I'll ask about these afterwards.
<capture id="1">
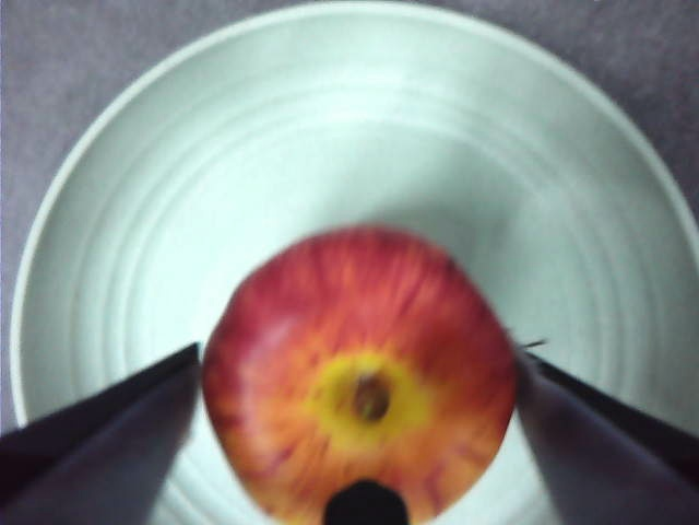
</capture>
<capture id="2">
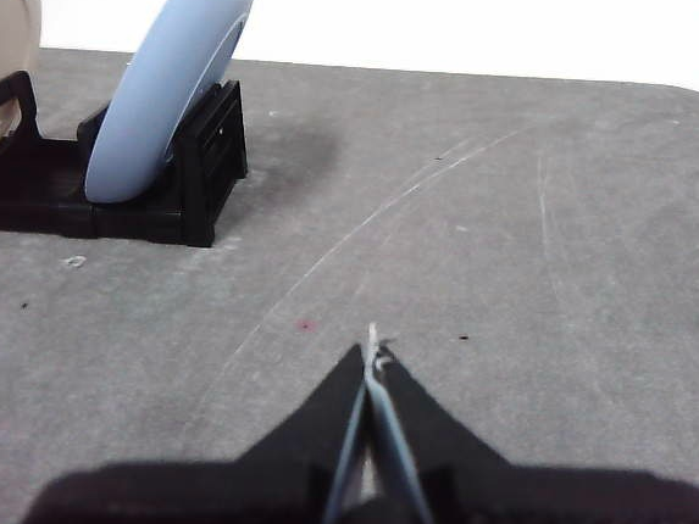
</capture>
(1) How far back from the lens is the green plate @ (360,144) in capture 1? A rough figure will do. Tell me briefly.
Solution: Roughly 16 cm.
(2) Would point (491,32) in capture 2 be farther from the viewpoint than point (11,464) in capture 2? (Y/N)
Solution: Y
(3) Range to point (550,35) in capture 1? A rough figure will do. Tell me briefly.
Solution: Maybe 16 cm.
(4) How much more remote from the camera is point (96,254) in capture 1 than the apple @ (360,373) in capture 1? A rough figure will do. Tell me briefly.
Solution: About 6 cm.
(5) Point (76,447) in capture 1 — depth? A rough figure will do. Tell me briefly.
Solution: Roughly 8 cm from the viewpoint.
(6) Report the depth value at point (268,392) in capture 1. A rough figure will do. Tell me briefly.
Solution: Its depth is about 9 cm.
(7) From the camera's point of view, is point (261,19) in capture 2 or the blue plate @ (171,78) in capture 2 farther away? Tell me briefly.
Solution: Point (261,19) in capture 2, by depth.
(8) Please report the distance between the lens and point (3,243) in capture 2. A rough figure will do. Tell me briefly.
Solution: Around 37 cm.
